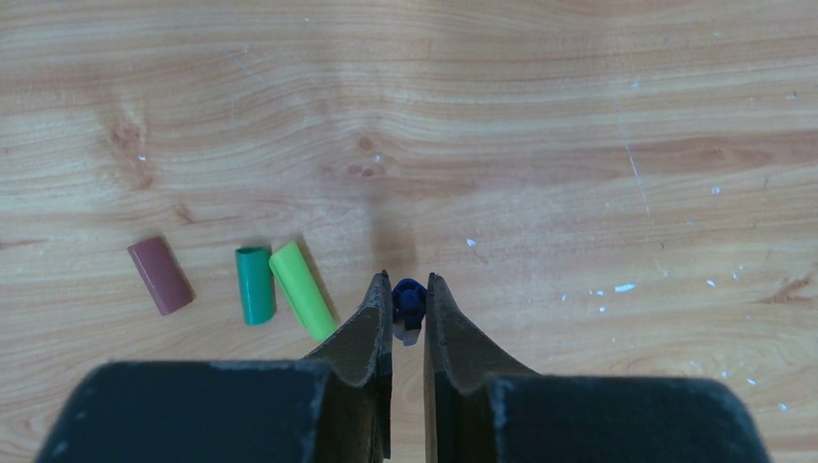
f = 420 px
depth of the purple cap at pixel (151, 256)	0.16 m.
